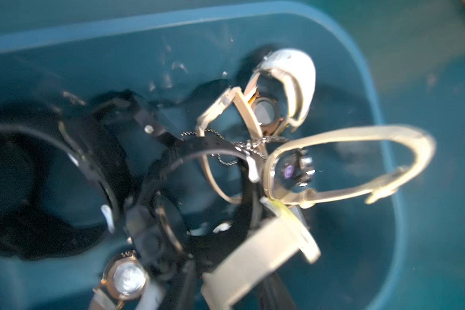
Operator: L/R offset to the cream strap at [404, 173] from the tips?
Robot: Around 8.5 cm right.
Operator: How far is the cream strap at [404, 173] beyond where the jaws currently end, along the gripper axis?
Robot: Roughly 1.3 cm.
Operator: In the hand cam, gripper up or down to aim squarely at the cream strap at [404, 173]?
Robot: Up, in the camera frame.
